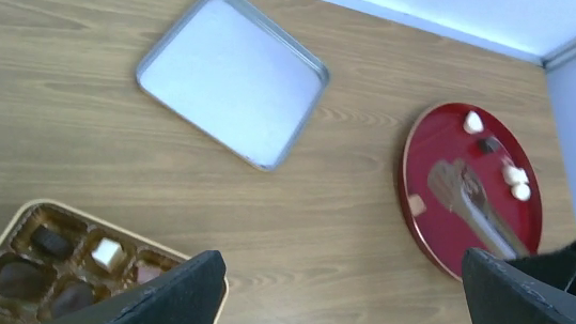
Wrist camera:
Q: The white sweet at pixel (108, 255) sits toward which compass direction, west or east, if this photo was taken with the camera level and looking north?
A: west
Q: Counting pixel columns from the left edge, does the white sweet come before the middle column?
A: yes
